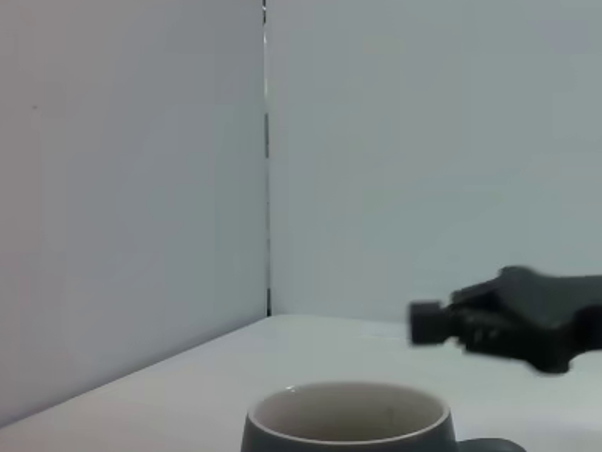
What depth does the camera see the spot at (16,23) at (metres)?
0.635
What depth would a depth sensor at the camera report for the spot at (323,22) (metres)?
0.915
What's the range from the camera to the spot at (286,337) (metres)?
0.869
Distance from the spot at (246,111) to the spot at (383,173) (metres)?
0.145
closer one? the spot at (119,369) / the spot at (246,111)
spot at (119,369)
